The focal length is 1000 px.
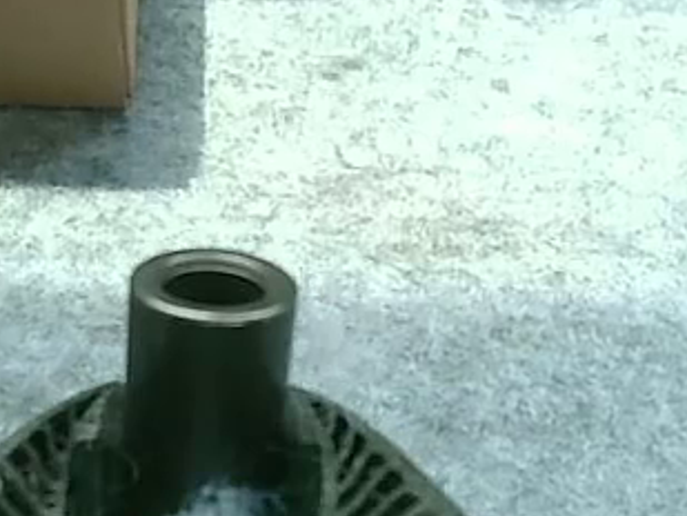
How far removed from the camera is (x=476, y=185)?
9.65 inches

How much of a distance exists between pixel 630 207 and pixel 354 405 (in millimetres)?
86

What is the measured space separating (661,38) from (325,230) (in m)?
0.111

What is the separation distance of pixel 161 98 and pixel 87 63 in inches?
0.96

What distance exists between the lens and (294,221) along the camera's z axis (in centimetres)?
23.3

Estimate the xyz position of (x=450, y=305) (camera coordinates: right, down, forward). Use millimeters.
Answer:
(24, 11, 229)

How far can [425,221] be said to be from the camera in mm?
238

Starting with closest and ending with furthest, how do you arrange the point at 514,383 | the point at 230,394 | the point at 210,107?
the point at 230,394, the point at 514,383, the point at 210,107

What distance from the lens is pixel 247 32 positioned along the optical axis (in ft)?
0.849

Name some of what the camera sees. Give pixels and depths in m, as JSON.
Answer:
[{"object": "grey carpet", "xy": [590, 132], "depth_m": 0.257}, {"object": "dark sleeve", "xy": [210, 343], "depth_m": 0.098}]

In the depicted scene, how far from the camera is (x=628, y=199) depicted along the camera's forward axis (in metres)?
0.249

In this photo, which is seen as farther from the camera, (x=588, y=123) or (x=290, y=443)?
(x=588, y=123)

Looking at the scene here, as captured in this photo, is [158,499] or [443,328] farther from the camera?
[443,328]

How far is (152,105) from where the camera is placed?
9.60 inches

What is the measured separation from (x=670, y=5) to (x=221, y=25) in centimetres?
12.3

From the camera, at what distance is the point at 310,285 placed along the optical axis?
226 mm

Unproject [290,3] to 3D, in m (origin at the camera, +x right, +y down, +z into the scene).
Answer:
(-0.014, -0.068, 0.265)

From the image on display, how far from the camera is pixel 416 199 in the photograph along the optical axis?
241 millimetres
